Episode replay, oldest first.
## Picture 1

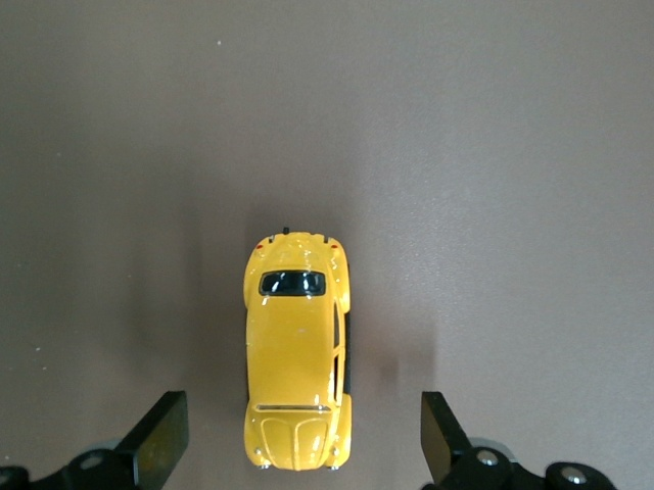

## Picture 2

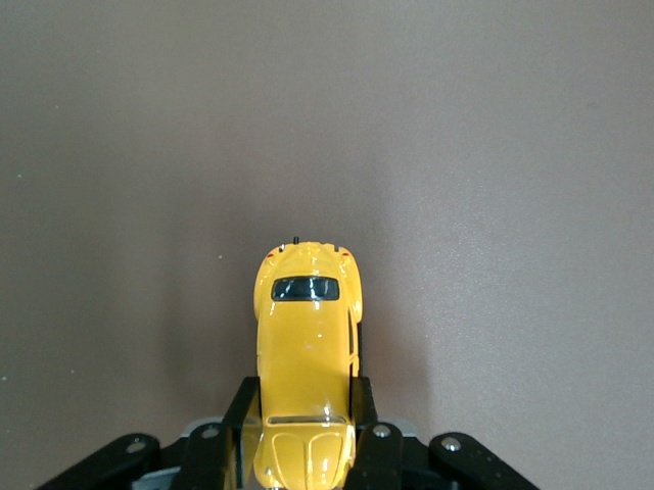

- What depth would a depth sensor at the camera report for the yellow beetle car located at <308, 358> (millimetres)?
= 142
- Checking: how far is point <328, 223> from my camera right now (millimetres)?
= 187
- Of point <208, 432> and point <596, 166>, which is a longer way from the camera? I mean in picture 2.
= point <596, 166>
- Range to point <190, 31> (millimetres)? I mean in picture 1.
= 185
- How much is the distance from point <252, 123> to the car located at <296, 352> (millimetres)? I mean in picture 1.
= 107
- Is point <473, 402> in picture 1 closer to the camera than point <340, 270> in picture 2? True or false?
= False.
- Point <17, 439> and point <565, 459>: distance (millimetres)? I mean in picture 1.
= 265
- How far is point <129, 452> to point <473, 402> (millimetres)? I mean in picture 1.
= 146
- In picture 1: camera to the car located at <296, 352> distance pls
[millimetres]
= 152
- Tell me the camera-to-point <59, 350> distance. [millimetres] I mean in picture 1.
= 191
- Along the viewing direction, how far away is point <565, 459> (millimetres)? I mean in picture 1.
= 186
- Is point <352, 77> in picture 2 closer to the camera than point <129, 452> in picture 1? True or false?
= False.
